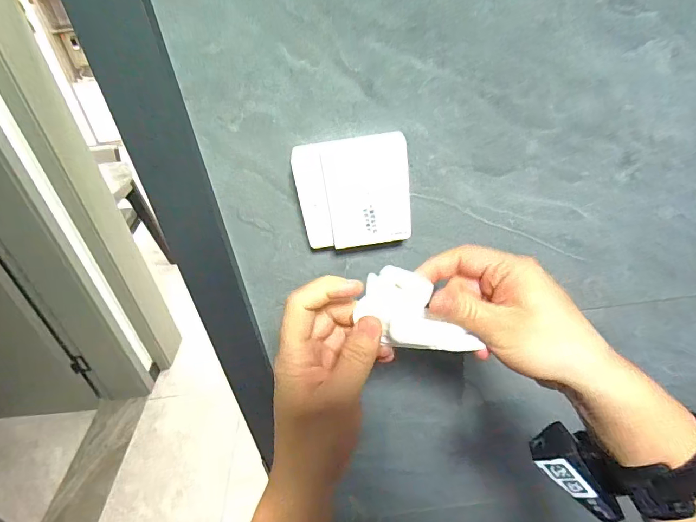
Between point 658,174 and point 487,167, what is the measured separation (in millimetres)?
148

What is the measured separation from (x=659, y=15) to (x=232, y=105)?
29.6 cm

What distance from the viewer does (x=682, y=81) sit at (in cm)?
29.5

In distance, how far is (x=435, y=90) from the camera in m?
0.29

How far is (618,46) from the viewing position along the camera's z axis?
279mm

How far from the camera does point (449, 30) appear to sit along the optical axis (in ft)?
0.88

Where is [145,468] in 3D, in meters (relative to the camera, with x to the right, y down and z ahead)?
(-0.787, 0.808, 1.567)

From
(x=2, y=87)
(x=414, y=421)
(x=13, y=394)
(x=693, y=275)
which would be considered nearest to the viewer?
(x=693, y=275)

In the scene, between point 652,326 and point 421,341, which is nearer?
point 421,341

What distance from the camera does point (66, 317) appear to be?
1.62 metres

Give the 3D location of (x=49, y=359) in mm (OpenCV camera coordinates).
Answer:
(-1225, 404, 1657)

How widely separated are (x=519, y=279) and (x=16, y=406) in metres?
2.16

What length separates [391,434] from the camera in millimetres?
526

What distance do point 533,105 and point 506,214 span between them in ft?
0.30

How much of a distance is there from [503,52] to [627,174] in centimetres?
15.6

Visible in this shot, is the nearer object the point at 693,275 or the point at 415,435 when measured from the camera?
the point at 693,275

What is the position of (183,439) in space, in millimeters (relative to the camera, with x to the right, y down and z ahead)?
(-696, 755, 1706)

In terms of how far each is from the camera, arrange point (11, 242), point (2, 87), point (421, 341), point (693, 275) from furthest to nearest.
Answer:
1. point (11, 242)
2. point (2, 87)
3. point (693, 275)
4. point (421, 341)

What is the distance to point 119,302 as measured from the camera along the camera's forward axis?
172.8 centimetres

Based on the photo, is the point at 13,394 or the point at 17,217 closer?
the point at 17,217

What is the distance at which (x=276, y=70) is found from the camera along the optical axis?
0.901 feet

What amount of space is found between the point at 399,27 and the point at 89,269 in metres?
1.71

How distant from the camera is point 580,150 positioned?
322 mm
